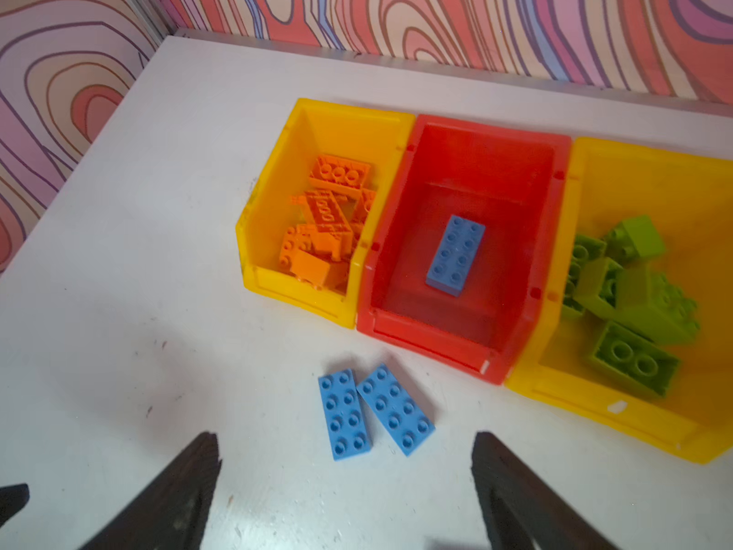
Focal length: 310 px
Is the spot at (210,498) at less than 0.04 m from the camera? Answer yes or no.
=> No
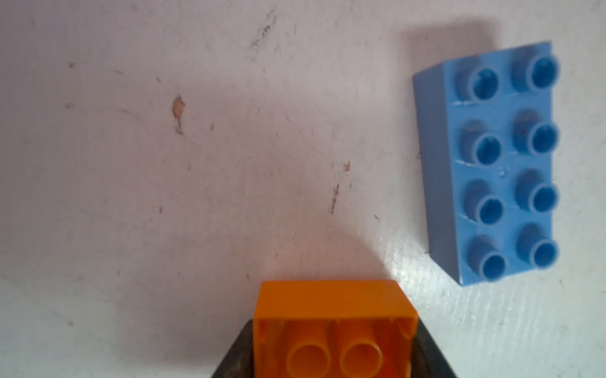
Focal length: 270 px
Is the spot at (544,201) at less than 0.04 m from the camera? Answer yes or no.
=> No
